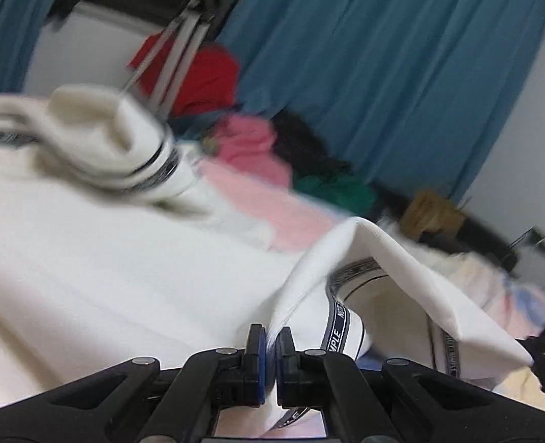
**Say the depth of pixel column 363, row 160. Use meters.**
2.05 m.

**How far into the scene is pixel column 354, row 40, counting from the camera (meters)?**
1.76 m.

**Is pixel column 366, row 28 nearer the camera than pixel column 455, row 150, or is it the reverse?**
Pixel column 366, row 28.

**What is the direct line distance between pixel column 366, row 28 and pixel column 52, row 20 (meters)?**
1.54 m.

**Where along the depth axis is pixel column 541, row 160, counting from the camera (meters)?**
1.76 m.

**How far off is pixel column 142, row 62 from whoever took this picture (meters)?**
1.35 m.

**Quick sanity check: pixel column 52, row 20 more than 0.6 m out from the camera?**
Yes.

